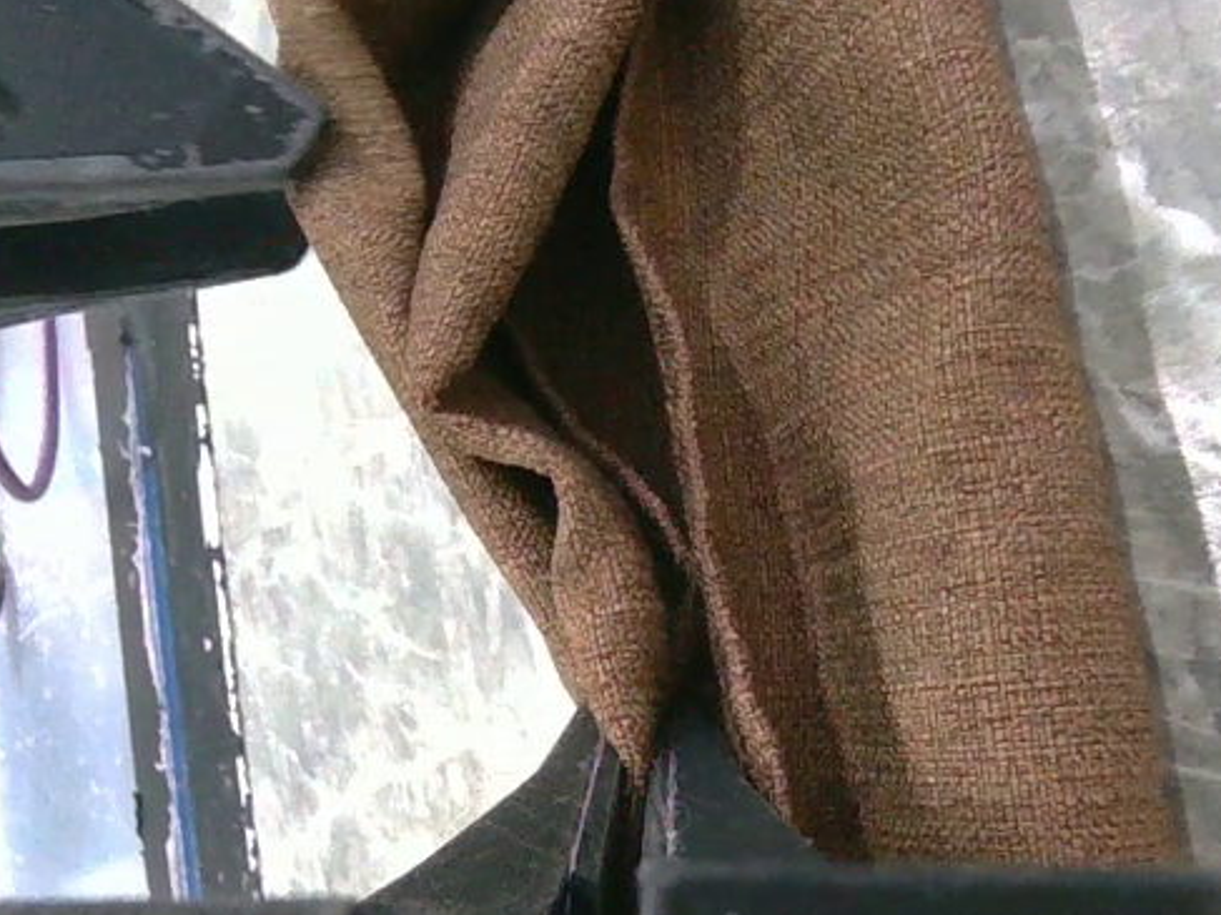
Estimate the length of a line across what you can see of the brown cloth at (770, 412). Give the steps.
Actual span ≈ 7.7 cm
Endpoints: (450, 483), (1074, 345)
Span in the image = √((1074 − 450)² + (483 − 345)²) = 639 px
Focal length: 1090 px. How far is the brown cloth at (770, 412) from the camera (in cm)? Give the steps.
Distance = focal length × actual span / span in the image = 1090 × 7.7 / 639 = 13.1 cm
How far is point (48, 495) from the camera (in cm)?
53.8
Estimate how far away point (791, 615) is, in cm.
12.7
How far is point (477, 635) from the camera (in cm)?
23.1
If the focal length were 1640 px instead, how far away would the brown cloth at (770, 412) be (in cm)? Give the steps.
Distance = focal length × actual span / span in the image = 1640 × 7.7 / 639 = 19.8 cm
